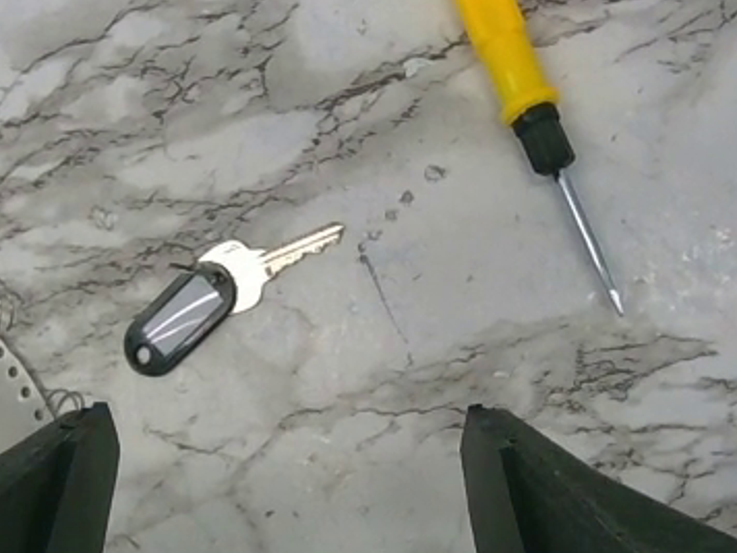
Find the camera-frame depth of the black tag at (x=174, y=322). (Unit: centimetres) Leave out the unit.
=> 27.9
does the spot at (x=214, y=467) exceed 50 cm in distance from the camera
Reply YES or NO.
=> NO
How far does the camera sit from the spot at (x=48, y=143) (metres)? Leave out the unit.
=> 0.303
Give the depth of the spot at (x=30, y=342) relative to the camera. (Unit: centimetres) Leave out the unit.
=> 29.3
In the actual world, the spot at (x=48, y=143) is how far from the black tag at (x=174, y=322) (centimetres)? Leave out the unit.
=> 8.9
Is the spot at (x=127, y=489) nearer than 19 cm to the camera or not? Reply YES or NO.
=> NO
